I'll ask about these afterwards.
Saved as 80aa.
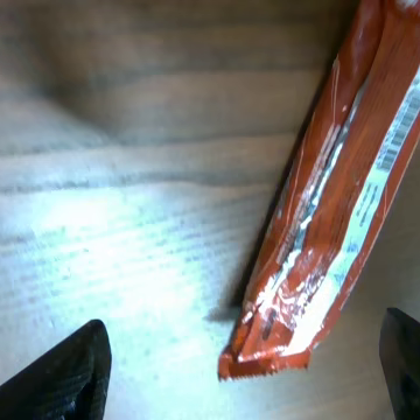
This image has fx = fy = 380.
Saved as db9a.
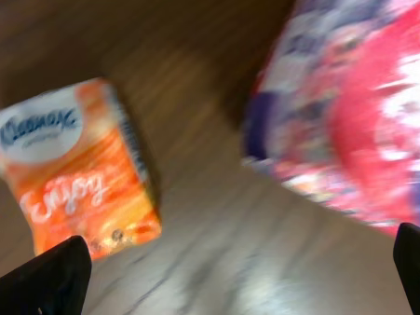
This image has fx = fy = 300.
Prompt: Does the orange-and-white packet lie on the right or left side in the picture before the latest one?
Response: right

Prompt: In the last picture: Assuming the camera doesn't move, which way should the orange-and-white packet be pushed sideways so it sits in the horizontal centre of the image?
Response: right

